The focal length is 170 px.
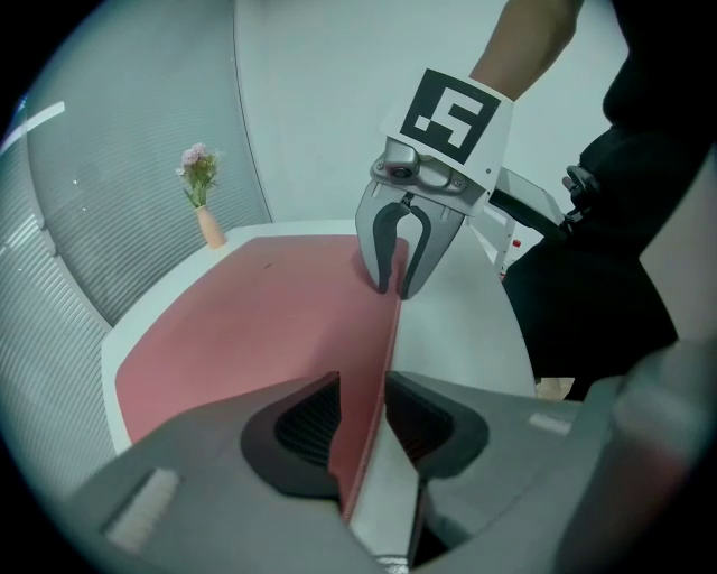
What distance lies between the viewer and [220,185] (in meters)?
0.637

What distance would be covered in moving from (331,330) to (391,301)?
2.95 inches

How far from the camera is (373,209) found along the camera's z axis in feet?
0.498

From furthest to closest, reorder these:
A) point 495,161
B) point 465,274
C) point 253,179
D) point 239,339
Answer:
point 253,179, point 465,274, point 239,339, point 495,161

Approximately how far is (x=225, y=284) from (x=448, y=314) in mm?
307

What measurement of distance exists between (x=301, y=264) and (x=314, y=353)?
138 millimetres

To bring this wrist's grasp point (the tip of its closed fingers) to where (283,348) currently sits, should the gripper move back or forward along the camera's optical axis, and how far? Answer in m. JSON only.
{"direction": "forward", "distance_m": 0.038}

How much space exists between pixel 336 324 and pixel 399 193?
135 millimetres

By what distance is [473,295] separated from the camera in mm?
184

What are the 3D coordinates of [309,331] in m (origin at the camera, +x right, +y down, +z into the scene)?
(-0.048, 0.043, 0.157)

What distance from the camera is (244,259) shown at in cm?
27.2

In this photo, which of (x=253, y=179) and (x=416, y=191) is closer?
(x=416, y=191)

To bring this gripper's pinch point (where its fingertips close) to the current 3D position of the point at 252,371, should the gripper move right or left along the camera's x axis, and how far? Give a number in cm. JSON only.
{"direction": "left", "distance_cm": 10.9}

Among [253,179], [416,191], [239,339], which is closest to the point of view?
[416,191]

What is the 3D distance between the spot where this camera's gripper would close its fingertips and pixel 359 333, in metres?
0.048

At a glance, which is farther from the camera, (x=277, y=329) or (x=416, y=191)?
(x=277, y=329)

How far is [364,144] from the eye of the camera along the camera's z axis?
76.7cm

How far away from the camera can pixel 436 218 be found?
0.432ft

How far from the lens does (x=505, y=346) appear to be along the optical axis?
0.424ft

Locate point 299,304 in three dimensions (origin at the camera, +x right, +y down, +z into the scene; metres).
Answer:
(-0.067, 0.019, 0.182)

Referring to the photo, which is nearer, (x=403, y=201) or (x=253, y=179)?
(x=403, y=201)

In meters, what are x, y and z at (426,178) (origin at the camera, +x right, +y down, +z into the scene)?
(0.052, -0.084, 0.113)

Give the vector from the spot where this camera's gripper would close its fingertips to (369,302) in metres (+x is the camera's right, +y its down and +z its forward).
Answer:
(0.003, -0.037, 0.071)

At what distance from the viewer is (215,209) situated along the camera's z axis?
65.4 cm

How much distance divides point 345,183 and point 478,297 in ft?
3.217

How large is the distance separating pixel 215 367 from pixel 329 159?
1.074 meters

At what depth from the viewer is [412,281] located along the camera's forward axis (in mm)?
165
